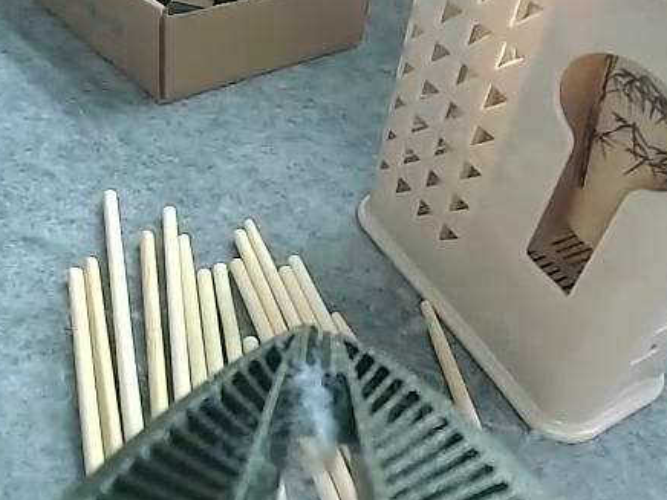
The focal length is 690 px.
Input: Depth-wise, which is further back, the basket at (653, 199) or the point at (548, 430)?
A: the point at (548, 430) B: the basket at (653, 199)
Output: A
Input: What is the true 3D distance from the point at (28, 306) to the basket at (653, 199)?
A: 94 cm B: 44 cm C: 21 cm
Output: C
Input: The point at (410, 300) — depth?
A: 29 cm B: 19 cm
Output: A
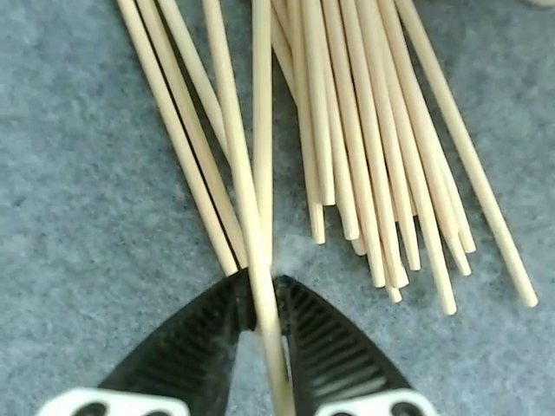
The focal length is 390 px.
Input: What is the true 3D distance from the point at (205, 380) to the point at (418, 180)?
A: 33 cm B: 19 cm C: 11 cm D: 6 cm
Output: C
Input: The point at (418, 180) — depth?
A: 33 cm B: 15 cm C: 3 cm D: 7 cm
Output: B
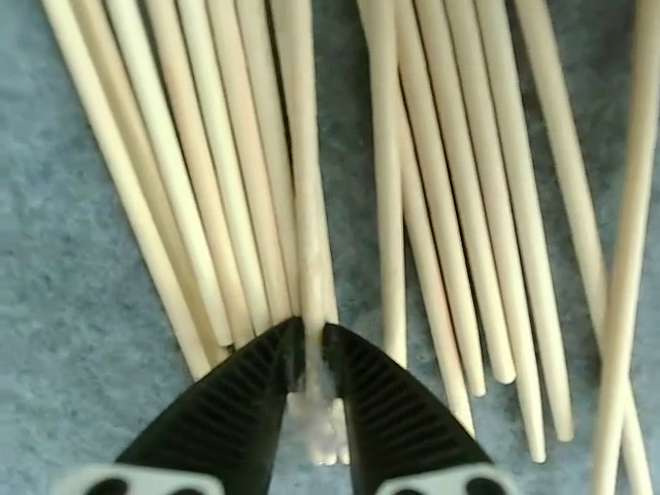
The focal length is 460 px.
Input: What is the true 3D distance from the pale wooden chopstick at (304, 236) to the point at (63, 234)?
A: 4 cm B: 6 cm
Output: B
Input: The pale wooden chopstick at (304, 236) — depth?
A: 11 cm B: 32 cm C: 23 cm D: 16 cm
Output: A
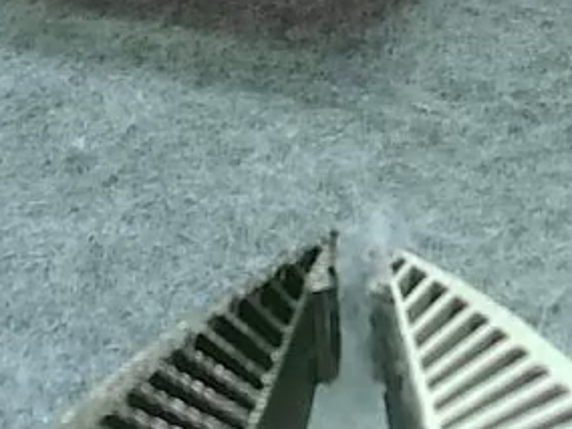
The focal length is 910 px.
Input: What is the true 3D distance from the point at (313, 230) to the grey mat at (37, 160)?
A: 8 cm B: 16 cm
Output: A
Input: The point at (11, 17) — depth?
A: 16 cm B: 47 cm C: 9 cm D: 27 cm
Output: D
